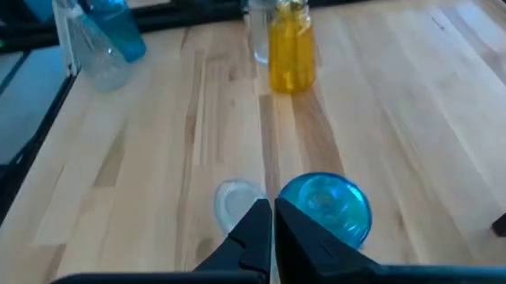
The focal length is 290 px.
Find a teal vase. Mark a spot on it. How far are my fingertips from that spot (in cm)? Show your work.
Where the fingertips would meet: pixel (272, 211), depth ≈ 10.9 cm
Teal vase: pixel (327, 206), depth ≈ 20.5 cm
Forward = object depth − fingertip depth = 20.5 − 10.9 = 9.6 cm
Right of the fingertips ≈ 4.8 cm
Down from the fingertips ≈ 1.3 cm
Distance = √(forward² + right² + down²) = √(9.6² + 4.8² + 1.3²) = 10.8 cm
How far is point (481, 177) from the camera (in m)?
0.29
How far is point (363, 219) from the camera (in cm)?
21.2
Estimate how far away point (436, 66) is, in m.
0.40
